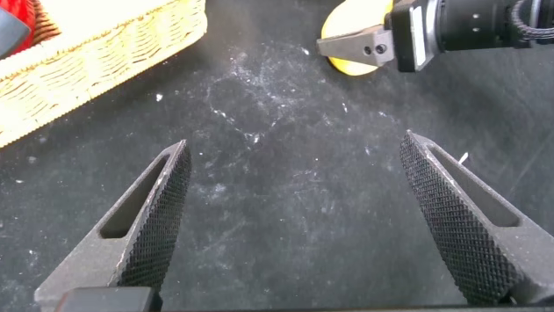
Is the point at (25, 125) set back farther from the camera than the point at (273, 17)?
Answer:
no
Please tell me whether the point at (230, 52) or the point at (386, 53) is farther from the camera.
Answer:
the point at (230, 52)
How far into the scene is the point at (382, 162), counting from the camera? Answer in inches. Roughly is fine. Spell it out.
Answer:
eleven inches
